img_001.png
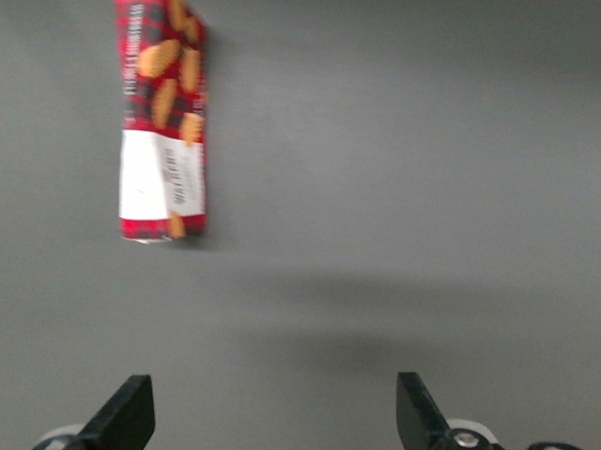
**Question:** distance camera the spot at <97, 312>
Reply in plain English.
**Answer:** Roughly 471 mm from the viewpoint.

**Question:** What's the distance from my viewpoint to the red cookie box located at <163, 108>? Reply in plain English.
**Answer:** Depth: 375 mm.

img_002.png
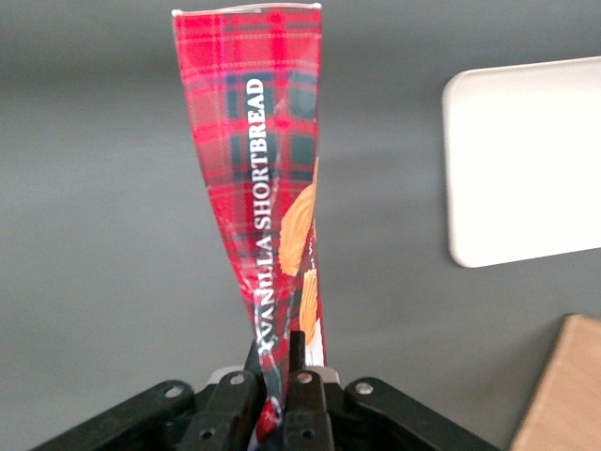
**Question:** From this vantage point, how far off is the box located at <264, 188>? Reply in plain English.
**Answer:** I'd say 103 mm.

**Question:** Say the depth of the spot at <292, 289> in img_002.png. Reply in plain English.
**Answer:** Around 112 mm.

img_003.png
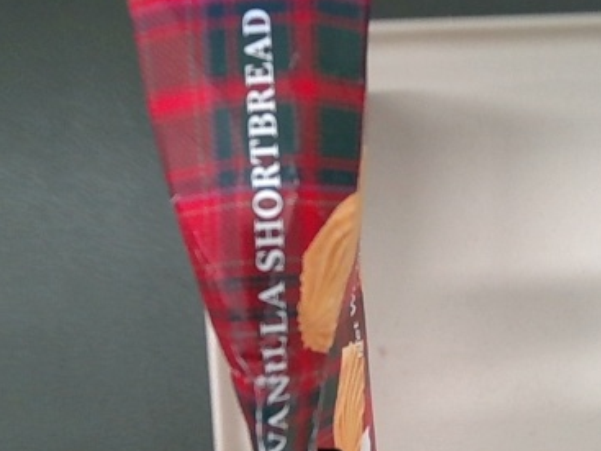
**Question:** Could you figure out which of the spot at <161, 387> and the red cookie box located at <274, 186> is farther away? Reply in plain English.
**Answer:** I think the spot at <161, 387>.

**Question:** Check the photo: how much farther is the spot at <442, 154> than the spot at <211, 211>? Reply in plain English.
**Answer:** About 160 mm.

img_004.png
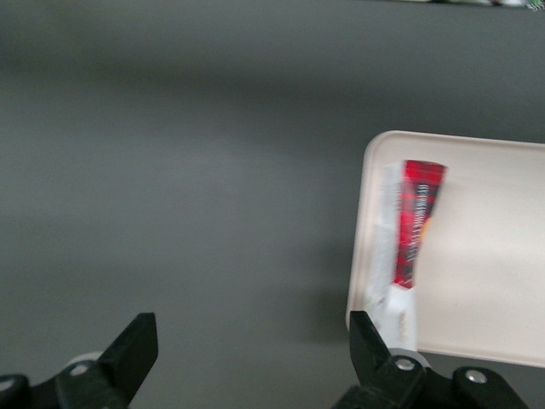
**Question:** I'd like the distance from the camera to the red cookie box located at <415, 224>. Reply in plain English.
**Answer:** Estimated at 307 mm.

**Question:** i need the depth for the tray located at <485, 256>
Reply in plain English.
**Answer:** Depth: 403 mm.

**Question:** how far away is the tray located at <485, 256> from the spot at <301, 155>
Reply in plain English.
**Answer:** Estimated: 259 mm.

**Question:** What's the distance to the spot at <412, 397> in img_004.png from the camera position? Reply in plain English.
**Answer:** Estimated at 90 mm.

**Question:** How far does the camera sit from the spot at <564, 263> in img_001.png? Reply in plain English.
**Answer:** Estimated at 439 mm.

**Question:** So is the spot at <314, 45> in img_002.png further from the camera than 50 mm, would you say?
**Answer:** yes

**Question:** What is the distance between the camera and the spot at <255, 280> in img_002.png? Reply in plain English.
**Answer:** Its depth is about 107 mm.

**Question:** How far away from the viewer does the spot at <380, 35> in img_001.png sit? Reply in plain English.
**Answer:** About 433 mm from the camera.

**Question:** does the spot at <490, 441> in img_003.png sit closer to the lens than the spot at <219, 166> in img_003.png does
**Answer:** no

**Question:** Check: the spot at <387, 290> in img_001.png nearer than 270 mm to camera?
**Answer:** no

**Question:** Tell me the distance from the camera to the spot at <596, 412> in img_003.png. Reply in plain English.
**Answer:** That's 257 mm.

